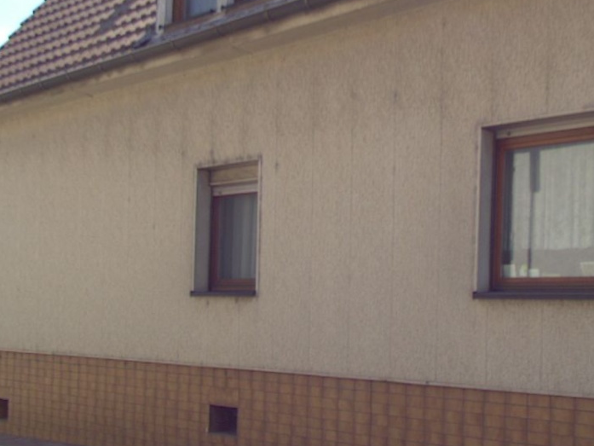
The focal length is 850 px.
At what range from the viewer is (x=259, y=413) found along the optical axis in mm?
8690

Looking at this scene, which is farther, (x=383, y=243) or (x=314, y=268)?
(x=314, y=268)

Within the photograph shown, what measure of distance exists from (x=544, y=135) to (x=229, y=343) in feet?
12.8

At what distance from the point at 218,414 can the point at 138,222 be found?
2.51 meters

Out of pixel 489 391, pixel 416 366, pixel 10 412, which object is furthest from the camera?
pixel 10 412

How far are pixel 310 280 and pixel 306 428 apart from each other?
140cm

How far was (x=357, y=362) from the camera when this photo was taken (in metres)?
7.81

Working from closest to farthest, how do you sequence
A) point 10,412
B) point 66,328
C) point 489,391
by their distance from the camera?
point 489,391, point 66,328, point 10,412

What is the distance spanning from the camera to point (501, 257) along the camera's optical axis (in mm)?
7198

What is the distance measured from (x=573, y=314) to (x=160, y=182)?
5.33 meters

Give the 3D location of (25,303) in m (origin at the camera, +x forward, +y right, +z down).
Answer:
(11.79, -3.73, 1.08)

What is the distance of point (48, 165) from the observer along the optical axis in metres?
11.7

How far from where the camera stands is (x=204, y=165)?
31.5 feet

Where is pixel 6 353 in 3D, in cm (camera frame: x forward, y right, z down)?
(1216, -413, 181)

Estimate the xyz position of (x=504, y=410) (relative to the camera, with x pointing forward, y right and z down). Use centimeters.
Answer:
(676, 169, 148)

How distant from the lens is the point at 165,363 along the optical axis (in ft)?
32.0

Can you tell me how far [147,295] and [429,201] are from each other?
4022 millimetres

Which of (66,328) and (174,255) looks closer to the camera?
(174,255)

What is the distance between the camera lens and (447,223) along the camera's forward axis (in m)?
7.32

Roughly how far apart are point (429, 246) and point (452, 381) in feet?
3.78

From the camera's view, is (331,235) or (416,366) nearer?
(416,366)

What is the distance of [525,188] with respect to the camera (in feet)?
24.2

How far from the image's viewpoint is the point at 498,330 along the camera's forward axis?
6.86m
